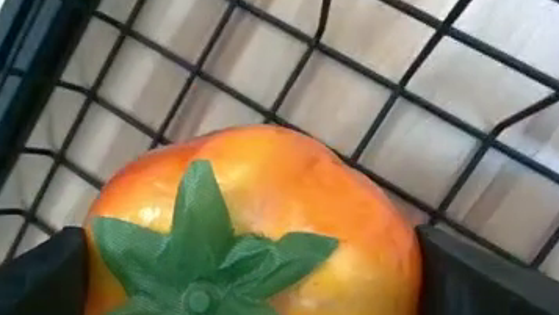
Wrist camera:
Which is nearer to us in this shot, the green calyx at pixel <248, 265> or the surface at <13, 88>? the green calyx at pixel <248, 265>
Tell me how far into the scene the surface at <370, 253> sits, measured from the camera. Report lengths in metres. 0.095 m
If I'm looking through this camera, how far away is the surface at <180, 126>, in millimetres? 164 mm
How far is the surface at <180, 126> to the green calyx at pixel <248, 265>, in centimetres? 8.5 cm
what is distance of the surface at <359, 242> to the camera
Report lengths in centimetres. 9.5 cm
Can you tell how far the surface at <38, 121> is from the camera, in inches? 6.7 in
